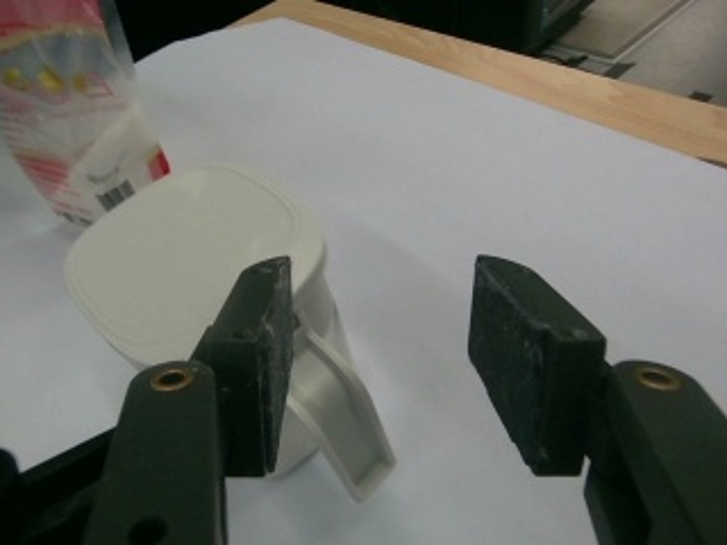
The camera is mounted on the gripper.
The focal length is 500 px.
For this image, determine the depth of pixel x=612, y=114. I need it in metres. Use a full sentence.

Pixel x=612, y=114 appears at a camera distance of 0.381 meters.

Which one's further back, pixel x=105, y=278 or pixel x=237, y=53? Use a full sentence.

Given pixel x=105, y=278 and pixel x=237, y=53, the farther one from the lens is pixel x=237, y=53.

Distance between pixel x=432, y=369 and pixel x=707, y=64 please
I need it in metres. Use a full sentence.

The real-world distance between pixel x=432, y=369 and pixel x=707, y=64 is approximately 1.599 meters.

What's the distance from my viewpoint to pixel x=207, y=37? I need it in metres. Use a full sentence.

The range from the camera to pixel x=207, y=37 is 0.572 meters.

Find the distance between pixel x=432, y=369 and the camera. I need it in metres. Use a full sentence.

The photo places pixel x=432, y=369 at a depth of 0.243 meters.

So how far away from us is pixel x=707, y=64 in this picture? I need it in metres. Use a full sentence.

The photo places pixel x=707, y=64 at a depth of 1.394 meters.

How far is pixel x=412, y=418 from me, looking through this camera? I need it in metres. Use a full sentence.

Looking through the camera, pixel x=412, y=418 is about 0.228 meters away.

